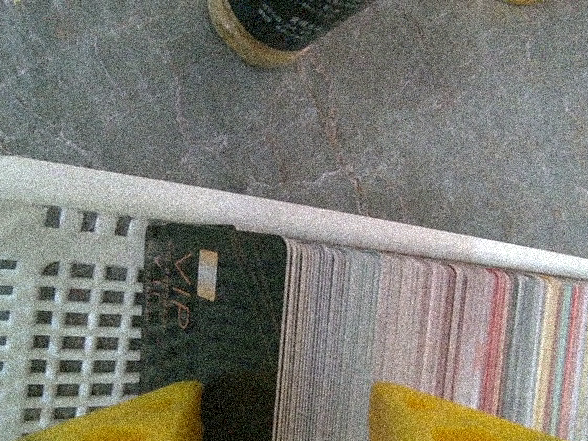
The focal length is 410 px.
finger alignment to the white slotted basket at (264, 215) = Left by 0.7 cm / up by 3.4 cm.
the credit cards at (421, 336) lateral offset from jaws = Right by 3.6 cm.
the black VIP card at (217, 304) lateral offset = Left by 1.7 cm.
